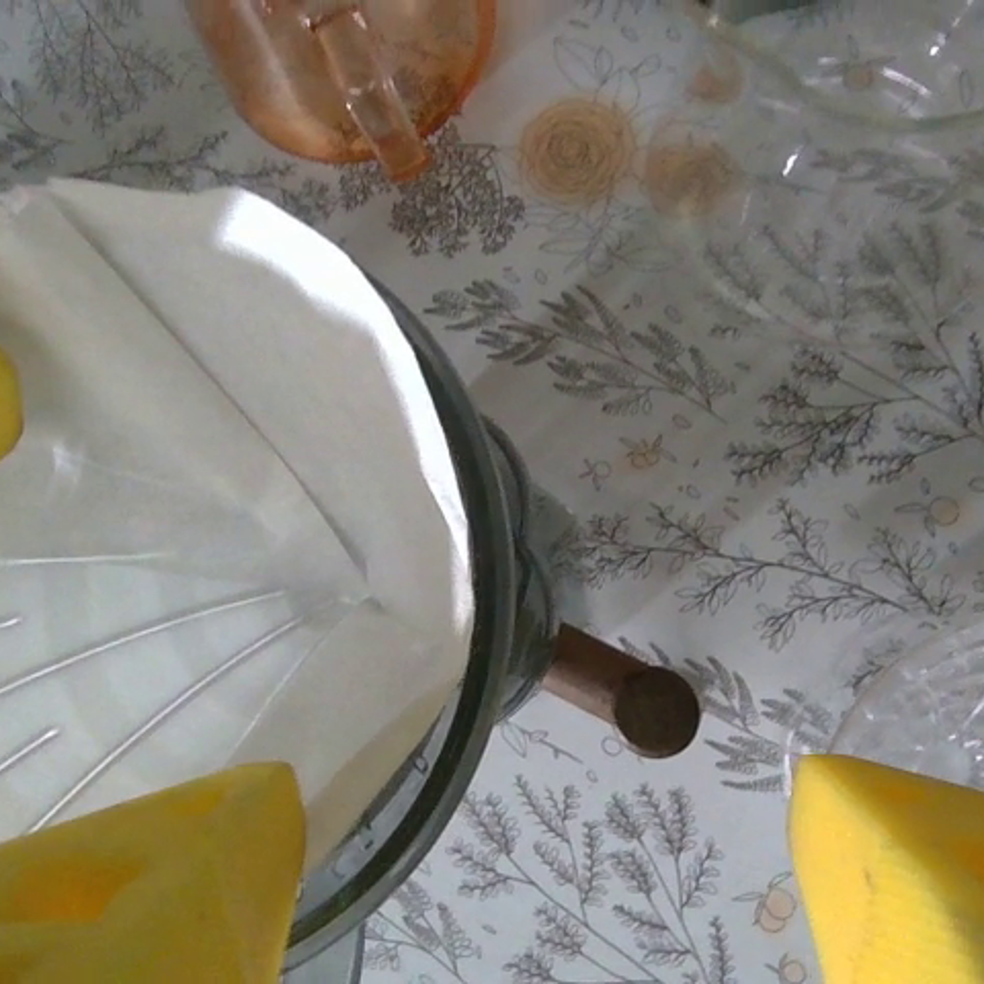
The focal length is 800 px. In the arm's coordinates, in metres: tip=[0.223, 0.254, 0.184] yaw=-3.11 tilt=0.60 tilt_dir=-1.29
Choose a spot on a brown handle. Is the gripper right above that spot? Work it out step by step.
Brown handle: at (646, 702)
Going straight down, the gripper lands at: (605, 710)
Gap right in the picture ≈ 0.009 m
Gap up in the picture ≈ 0.002 m
Picture right, in the arm's axes = (cos(yaw), sin(yaw)) = (cos(-3.11), sin(-3.11)) = (-1.000, -0.032)
Picture up, in the arm's axes = (-sin(yaw), cos(yaw)) = (0.032, -1.000)
Move = gap right * picture right + gap up * picture up = 0.009 * (-1.000, -0.032) + 0.002 * (0.032, -1.000) = (-0.009, -0.002) m
Target = tip + move = (0.223, 0.254) + (-0.009, -0.002) = (0.214, 0.252) m
Distance to move = sqrt((-0.009)^2 + (-0.002)^2) = 0.009 m
Lined up (within 0.02 m)? 0.009 < 0.02, so yes
